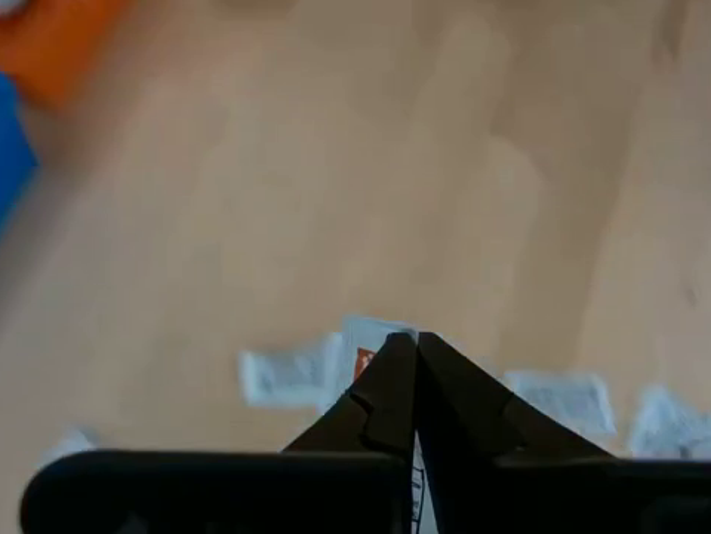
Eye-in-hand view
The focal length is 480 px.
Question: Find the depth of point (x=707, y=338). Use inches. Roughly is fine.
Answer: 11 in

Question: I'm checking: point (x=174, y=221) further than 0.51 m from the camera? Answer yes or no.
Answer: no

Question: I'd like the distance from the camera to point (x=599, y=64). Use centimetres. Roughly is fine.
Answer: 33 cm

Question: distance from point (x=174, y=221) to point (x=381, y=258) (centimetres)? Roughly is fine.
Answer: 11 cm

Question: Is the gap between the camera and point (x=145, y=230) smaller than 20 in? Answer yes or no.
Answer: yes

